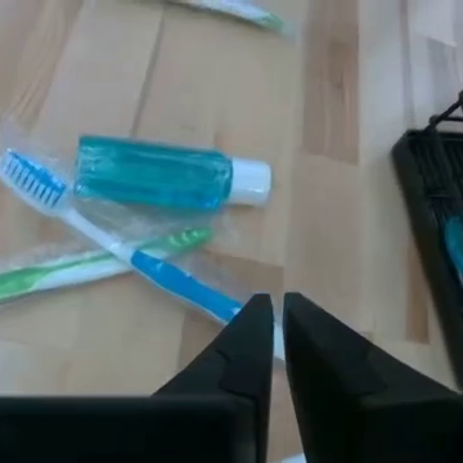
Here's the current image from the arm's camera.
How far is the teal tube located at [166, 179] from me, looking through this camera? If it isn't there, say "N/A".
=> Its depth is about 0.190 metres.
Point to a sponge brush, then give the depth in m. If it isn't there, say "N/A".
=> N/A
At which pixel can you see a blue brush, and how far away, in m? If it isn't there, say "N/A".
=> [125, 251], 0.179 metres
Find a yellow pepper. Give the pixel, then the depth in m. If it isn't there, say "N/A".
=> N/A
